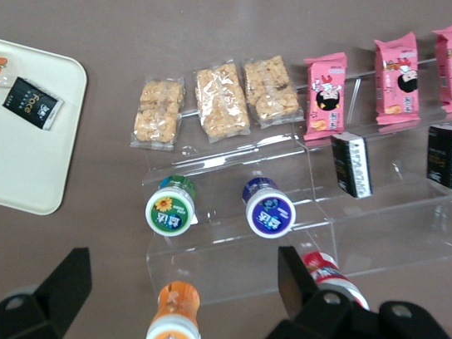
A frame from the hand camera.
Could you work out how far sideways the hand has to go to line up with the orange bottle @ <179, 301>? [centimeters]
left: 2.3 centimeters
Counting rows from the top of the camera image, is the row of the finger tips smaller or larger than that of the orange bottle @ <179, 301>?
smaller
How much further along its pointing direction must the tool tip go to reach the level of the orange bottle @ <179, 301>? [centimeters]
18.6 centimeters
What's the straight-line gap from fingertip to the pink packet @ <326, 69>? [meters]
0.370 meters
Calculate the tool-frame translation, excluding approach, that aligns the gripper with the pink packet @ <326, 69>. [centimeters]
right: 17.3 centimeters and up: 11.4 centimeters
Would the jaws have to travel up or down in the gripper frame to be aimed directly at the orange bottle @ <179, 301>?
down
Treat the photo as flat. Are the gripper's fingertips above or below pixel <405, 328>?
above
